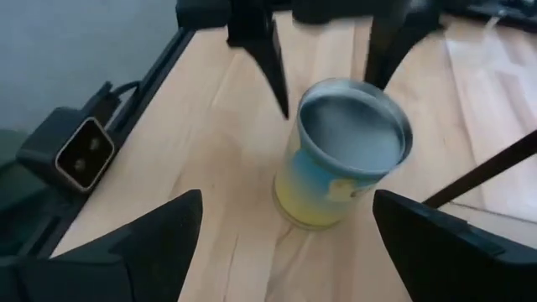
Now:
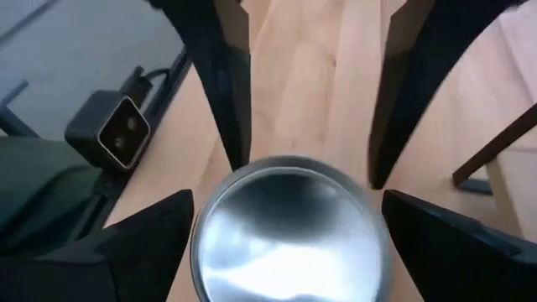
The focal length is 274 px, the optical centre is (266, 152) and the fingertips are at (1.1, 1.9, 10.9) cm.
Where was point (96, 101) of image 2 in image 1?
[56, 121]
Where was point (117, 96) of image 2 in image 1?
[79, 116]
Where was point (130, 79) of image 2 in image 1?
[95, 97]
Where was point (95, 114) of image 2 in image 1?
[53, 135]
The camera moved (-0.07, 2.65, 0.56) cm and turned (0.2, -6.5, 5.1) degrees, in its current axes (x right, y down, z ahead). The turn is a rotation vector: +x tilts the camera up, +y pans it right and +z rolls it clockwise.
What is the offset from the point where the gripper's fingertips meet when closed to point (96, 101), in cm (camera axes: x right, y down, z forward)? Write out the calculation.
In image 1: (56, 121)
Lens distortion: small
Without the rotation = (56, 121) rotated by (-0.2, 6.5, -5.1) degrees = (100, 140)
Disparity in y = 140 - 101 = 39 px
Pixels from centre = 140 - 152 = -12 px
Depth = (focal length · move down - pixels from centre · move ahead) / disparity = (274 · 2.65 - (-12) · 0.56) / 39 = (726.1 - (-6.72)) / 39 = 732.82 / 39 = 18.8 cm
Right of the camera = (x - centre x) · depth / focal length = (96 - 266) · 18.8 / 274 = -11.7 cm
Down from the camera = (y - centre y) · depth / focal length = (101 - 152) · 18.8 / 274 = -3.5 cm
Offset = (right, down, depth) - fingertips = (-11.7, -3.5, 18.8) - (1.1, 1.9, 10.9) = (-12.8, -5.4, 7.9) cm
If I closed now, would that point be between the fingertips? no
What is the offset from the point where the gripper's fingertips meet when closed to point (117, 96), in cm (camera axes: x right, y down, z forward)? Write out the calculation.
In image 1: (79, 116)
Lens distortion: small
Without the rotation = (79, 116) rotated by (-0.2, 6.5, -5.1) degrees = (119, 134)
Disparity in y = 134 - 96 = 38 px
Pixels from centre = 134 - 152 = -18 px
Depth = (focal length · move down - pixels from centre · move ahead) / disparity = (274 · 2.65 - (-18) · 0.56) / 38 = (726.1 - (-10.08)) / 38 = 736.18 / 38 = 19.4 cm
Right of the camera ≈ -10.7 cm
Down from the camera ≈ -4.0 cm
Offset = (right, down, depth) - fingertips = (-10.7, -4.0, 19.4) - (1.1, 1.9, 10.9) = (-11.8, -5.9, 8.5) cm
If I closed now, would that point be between the fingertips? no
